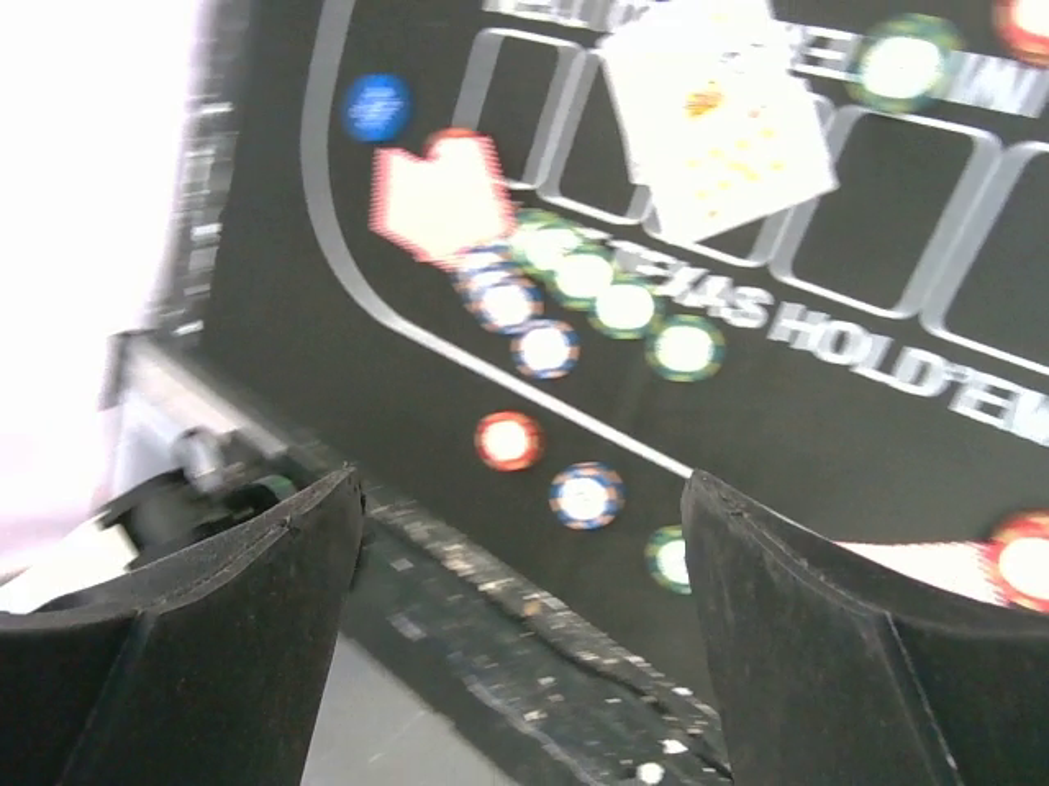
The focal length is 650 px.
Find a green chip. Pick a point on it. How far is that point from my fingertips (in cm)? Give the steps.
Where the fingertips would meet: at (518, 485), depth ≈ 14.9 cm
Green chip: at (664, 552), depth ≈ 40.2 cm
Forward = object depth - fingertip depth = 40.2 - 14.9 = 25.3 cm
Right of the fingertips ≈ 8.9 cm
Down from the fingertips ≈ 7.6 cm
Straight-line distance = sqrt(forward^2 + right^2 + down^2) = sqrt(25.3^2 + 8.9^2 + 7.6^2) = 27.9 cm
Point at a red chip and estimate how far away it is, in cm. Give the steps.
Pixel: (508, 438)
Opposite edges: (508, 411), (508, 470)
Size in pixels = 470 - 411 = 59 px
Actual size ≈ 4.1 cm
Depth = focal length * actual size / size in pixels = 650 * 4.1 / 59 = 45.2 cm
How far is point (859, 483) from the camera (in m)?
0.34
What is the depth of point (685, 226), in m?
0.38
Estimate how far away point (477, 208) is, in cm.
44.5
